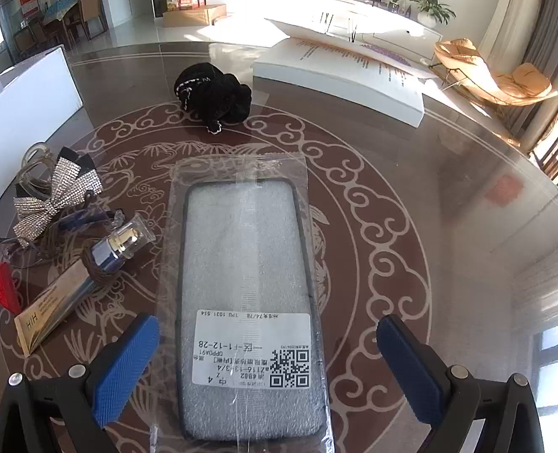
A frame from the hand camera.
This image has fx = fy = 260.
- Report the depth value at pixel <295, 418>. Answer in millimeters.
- 97 mm
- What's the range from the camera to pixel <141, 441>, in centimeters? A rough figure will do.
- 9 cm
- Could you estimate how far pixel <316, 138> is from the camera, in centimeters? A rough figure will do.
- 22 cm
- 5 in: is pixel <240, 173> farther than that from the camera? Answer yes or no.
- yes
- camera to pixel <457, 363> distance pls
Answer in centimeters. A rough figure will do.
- 12 cm
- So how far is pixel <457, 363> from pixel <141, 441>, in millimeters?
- 199 mm
